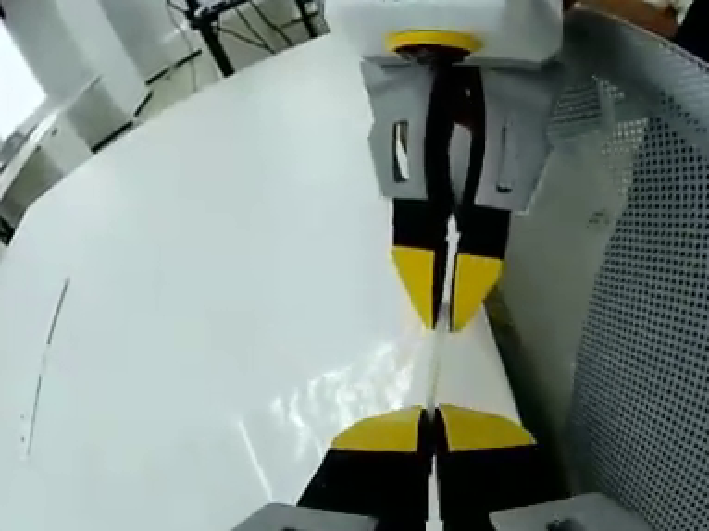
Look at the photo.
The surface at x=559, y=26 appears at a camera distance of 0.091 metres.
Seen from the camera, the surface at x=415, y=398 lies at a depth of 0.235 metres.
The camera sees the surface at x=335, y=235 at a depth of 0.342 metres.
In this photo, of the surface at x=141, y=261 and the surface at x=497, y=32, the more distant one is the surface at x=141, y=261.
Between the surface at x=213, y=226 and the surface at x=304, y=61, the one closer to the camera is the surface at x=213, y=226.
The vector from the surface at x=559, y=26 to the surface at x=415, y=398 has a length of 0.214 metres.
